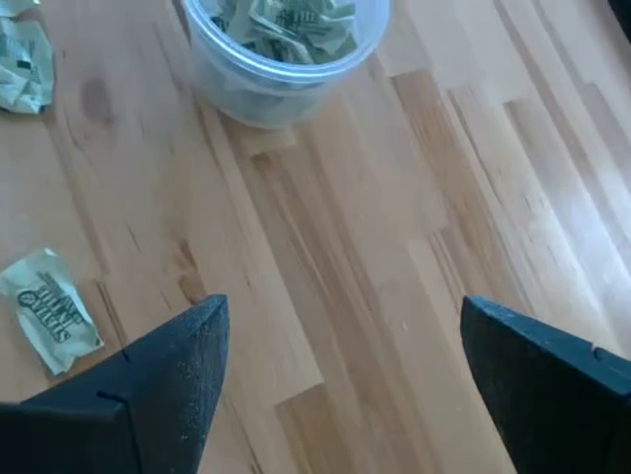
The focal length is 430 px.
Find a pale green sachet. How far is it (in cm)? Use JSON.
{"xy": [33, 283], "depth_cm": 21.7}
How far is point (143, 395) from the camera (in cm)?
6.2
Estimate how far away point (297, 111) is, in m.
0.251
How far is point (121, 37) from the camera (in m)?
0.264
